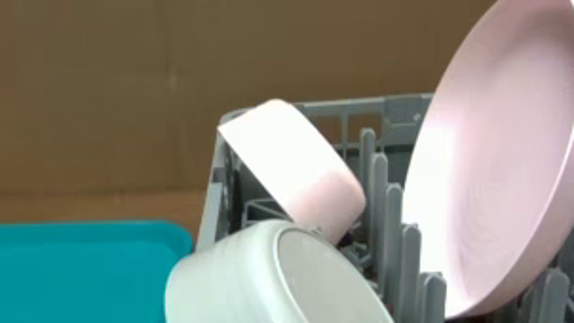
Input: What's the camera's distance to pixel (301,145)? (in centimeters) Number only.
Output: 40.0
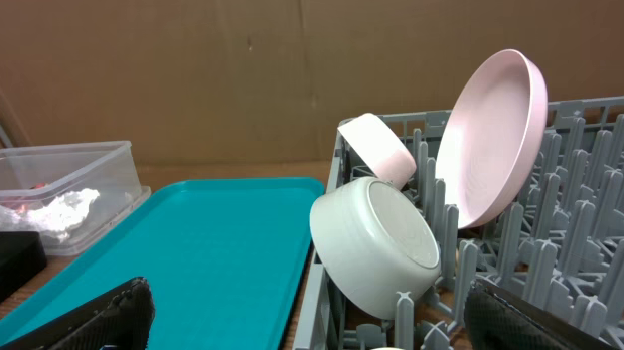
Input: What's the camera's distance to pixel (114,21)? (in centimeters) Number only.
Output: 61.3
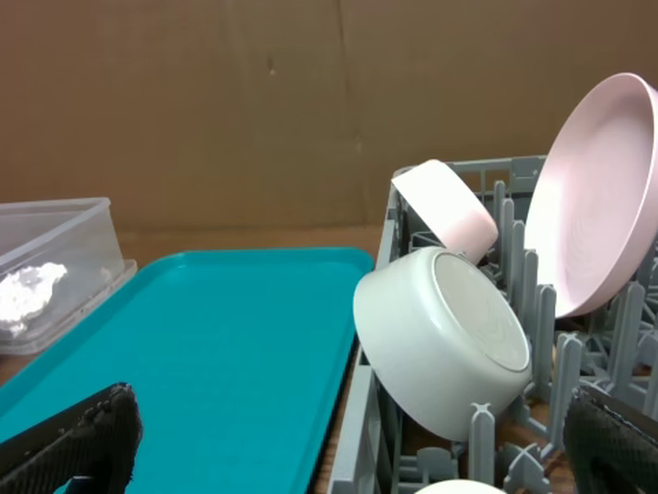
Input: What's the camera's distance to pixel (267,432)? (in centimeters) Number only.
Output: 32.6
